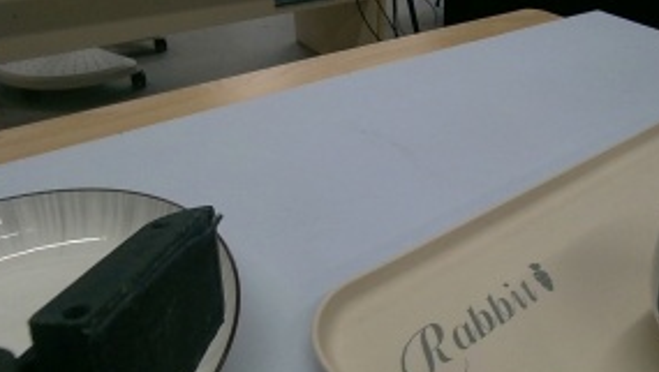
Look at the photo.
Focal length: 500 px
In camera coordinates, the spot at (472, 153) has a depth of 35.5 centimeters.
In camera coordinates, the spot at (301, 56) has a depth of 207.4 centimeters.
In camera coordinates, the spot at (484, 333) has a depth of 22.5 centimeters.
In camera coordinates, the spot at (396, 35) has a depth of 178.7 centimeters.
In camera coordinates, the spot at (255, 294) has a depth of 25.4 centimeters.
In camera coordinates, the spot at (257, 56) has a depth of 208.3 centimeters.
